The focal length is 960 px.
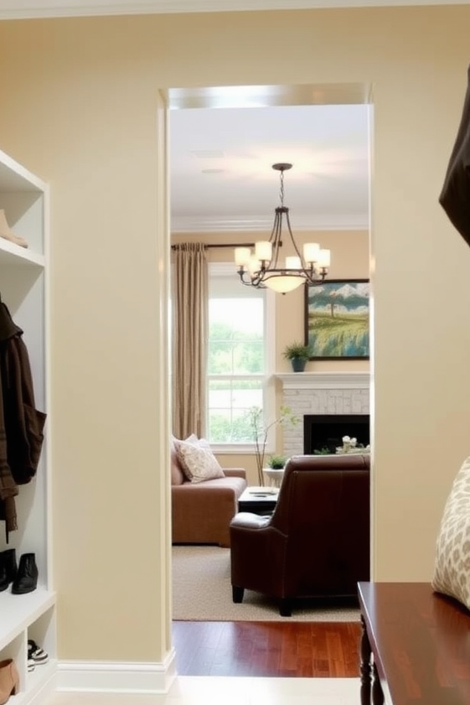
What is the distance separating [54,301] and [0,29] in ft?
3.61

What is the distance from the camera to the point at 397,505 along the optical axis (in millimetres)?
3663

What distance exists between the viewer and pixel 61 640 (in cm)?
374

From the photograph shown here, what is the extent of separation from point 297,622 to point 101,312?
86.9 inches

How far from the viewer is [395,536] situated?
12.0ft

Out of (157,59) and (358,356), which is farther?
(358,356)

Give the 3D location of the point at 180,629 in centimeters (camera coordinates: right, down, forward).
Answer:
(-28, 143, 483)

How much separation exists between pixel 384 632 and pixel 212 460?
223 inches

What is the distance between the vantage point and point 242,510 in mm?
6964

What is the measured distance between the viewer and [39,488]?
3.73m

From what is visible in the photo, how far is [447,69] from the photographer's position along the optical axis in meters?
3.79

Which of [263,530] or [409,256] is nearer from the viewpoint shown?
[409,256]

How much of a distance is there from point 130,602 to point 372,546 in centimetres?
98

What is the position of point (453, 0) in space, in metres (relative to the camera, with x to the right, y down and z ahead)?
(0.83, -1.32, 3.78)

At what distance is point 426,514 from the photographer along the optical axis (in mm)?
3651

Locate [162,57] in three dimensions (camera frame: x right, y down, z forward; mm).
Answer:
(-287, -1148, 3876)

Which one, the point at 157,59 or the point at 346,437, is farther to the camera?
the point at 346,437

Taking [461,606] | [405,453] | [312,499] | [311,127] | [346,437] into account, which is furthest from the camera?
[346,437]

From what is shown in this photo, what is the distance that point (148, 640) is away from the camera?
3.71 meters

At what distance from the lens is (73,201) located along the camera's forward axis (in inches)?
153

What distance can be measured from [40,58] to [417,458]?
85.5 inches

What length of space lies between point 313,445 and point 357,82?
220 inches

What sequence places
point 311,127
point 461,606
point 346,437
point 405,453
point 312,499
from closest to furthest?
1. point 461,606
2. point 405,453
3. point 312,499
4. point 311,127
5. point 346,437
